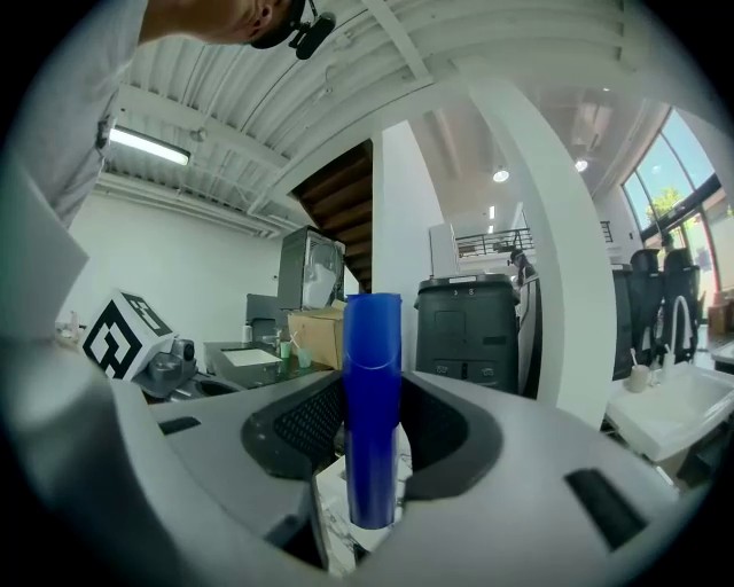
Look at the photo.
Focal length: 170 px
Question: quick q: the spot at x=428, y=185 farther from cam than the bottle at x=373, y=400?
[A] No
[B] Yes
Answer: [B]

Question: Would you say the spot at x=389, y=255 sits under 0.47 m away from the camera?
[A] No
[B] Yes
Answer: [A]

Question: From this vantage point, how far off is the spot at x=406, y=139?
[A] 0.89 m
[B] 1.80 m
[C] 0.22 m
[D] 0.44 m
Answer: [B]

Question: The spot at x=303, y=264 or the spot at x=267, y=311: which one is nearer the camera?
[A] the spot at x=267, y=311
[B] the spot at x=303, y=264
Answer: [B]

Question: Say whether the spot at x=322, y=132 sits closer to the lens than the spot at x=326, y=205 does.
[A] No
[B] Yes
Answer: [B]

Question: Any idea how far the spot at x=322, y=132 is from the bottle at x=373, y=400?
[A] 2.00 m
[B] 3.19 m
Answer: [A]

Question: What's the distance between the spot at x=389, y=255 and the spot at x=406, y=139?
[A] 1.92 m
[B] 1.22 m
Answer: [A]

